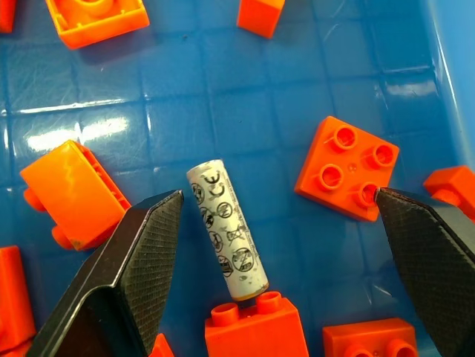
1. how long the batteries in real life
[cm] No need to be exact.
5 cm.
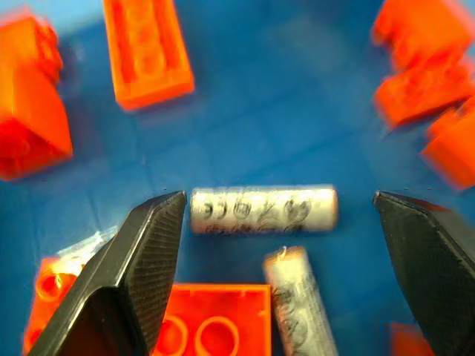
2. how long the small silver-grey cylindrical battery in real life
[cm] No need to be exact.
5 cm.
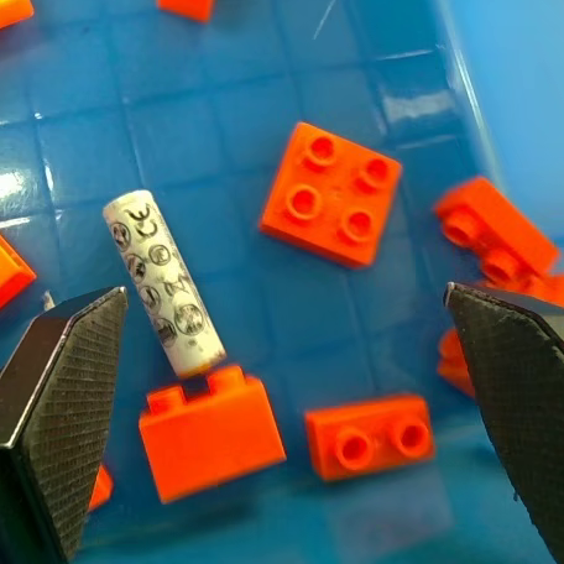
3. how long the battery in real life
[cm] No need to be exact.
5 cm.
